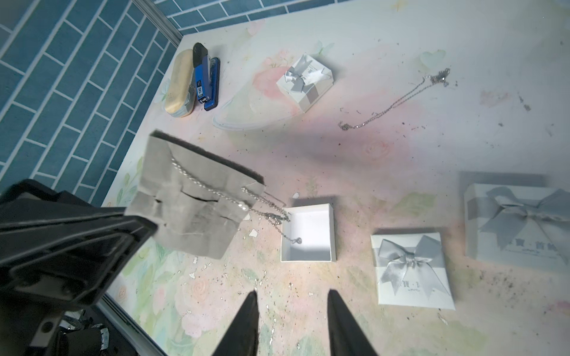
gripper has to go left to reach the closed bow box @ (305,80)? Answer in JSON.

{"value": false}

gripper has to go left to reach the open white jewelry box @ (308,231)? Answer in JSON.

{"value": false}

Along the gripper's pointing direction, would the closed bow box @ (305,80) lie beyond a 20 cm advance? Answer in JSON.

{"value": true}

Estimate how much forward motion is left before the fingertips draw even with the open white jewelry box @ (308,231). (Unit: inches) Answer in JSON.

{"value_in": 7.3}

